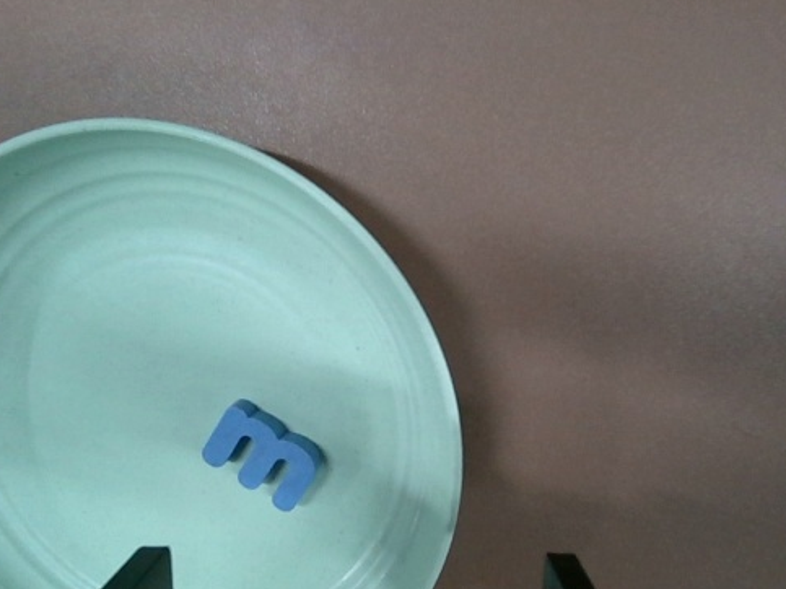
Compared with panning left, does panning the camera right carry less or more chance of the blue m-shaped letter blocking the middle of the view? Less
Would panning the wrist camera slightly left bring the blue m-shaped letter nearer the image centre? Yes
